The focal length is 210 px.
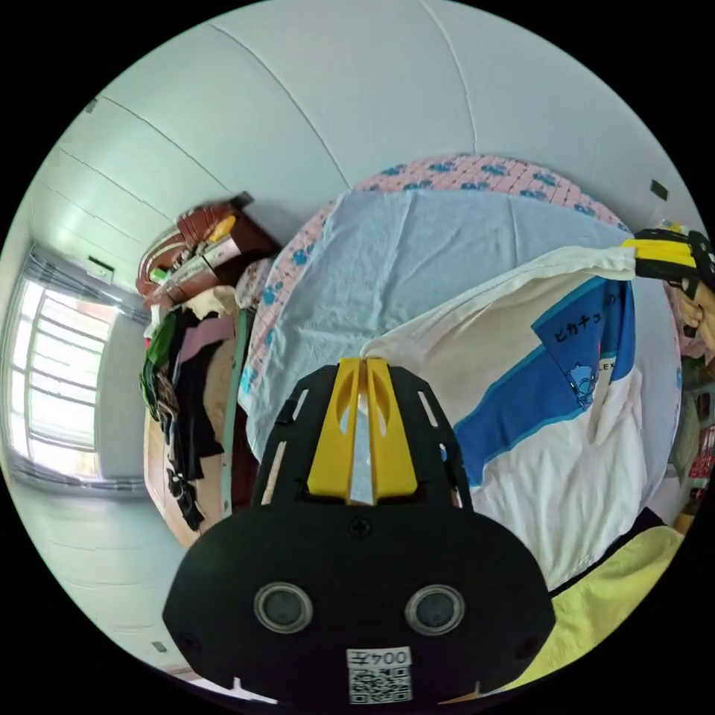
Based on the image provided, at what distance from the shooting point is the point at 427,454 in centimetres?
7.1

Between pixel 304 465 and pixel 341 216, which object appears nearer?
pixel 304 465

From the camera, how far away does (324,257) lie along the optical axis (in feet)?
2.047

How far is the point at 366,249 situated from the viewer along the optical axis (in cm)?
58.3

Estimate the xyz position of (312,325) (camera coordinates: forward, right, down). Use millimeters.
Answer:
(585, -138, -113)

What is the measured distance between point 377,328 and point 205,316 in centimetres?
141.3

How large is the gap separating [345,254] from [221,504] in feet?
6.219

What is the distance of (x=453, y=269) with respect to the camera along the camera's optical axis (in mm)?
468

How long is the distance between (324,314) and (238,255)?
1.048 metres

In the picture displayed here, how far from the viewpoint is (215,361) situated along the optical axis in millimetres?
1299

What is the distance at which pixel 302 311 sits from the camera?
1.973ft

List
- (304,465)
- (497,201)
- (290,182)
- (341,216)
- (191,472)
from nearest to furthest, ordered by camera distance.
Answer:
(304,465) → (497,201) → (341,216) → (290,182) → (191,472)

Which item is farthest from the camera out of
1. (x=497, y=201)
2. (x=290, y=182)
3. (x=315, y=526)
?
(x=290, y=182)

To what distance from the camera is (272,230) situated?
1156 mm

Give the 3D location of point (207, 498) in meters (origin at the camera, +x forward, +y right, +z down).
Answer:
(1.162, -1.179, 1.026)

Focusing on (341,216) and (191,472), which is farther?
(191,472)

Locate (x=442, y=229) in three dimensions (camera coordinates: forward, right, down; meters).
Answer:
(0.506, 0.233, -0.389)

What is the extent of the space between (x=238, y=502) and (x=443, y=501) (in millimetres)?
2120

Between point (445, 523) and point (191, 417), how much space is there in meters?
1.704

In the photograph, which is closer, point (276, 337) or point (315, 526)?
point (315, 526)

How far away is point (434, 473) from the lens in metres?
0.065

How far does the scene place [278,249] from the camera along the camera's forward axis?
4.215ft

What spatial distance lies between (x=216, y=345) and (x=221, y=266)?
571mm
